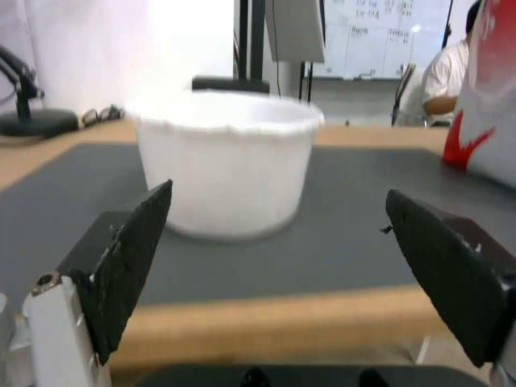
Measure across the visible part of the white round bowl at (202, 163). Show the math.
Physical span ≈ 18.0 cm
Edge pixels: (142, 159), (305, 171)
Apparent span = √((305 − 142)² + (171 − 159)²) = 163 px
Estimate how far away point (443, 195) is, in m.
0.407
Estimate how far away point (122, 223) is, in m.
0.088
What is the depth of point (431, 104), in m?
1.842
